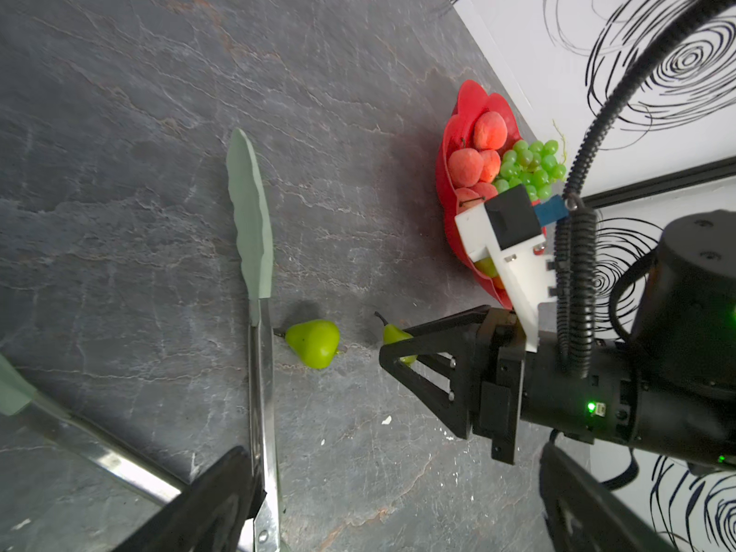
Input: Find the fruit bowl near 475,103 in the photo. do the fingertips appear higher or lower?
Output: lower
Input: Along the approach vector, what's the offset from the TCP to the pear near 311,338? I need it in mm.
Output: 101mm
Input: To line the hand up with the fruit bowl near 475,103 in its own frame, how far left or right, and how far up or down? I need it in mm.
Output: right 94mm, up 98mm
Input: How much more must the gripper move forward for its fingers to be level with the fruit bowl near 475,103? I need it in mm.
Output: 354mm
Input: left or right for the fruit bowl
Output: right
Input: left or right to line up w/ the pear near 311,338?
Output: left
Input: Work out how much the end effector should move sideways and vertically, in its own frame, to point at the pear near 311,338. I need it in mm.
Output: left 54mm, down 34mm
